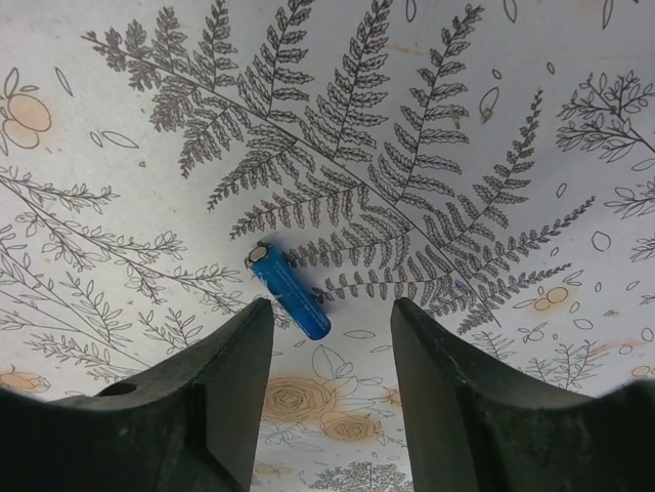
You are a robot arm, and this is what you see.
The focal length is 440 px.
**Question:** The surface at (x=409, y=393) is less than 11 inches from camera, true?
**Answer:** Yes

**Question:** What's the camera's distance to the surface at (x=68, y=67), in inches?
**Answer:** 4.2 inches

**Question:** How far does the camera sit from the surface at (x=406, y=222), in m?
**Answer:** 0.140 metres

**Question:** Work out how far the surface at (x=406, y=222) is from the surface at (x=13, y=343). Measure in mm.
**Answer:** 161 millimetres

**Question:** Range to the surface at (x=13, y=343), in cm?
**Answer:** 17.5 centimetres

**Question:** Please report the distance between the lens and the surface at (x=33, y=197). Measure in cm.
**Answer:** 13.1 centimetres

